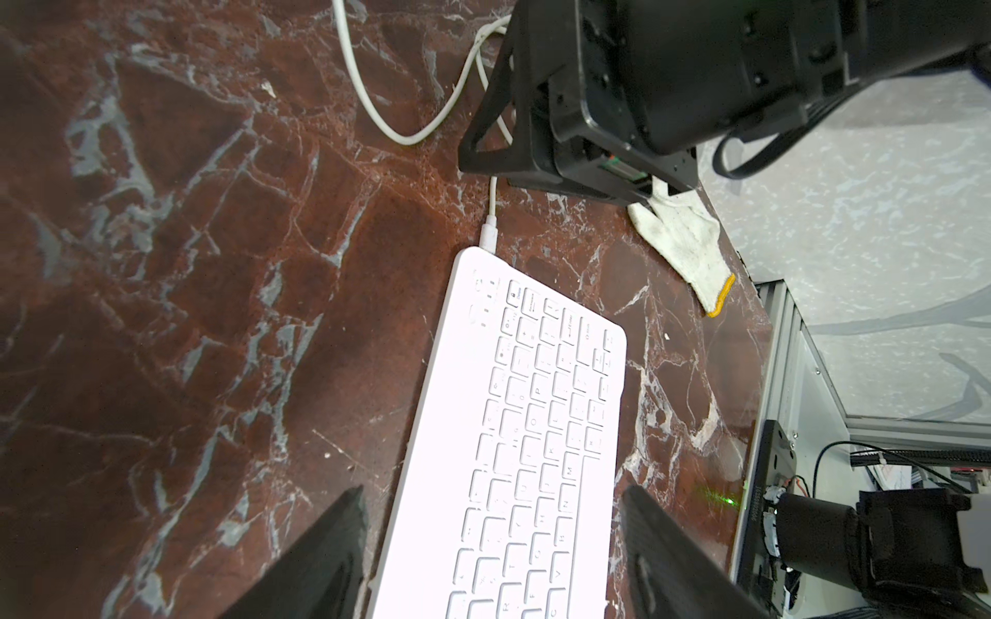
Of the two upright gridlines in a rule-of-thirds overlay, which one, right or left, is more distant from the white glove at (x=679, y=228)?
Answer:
left
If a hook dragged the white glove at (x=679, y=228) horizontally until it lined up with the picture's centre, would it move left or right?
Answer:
left
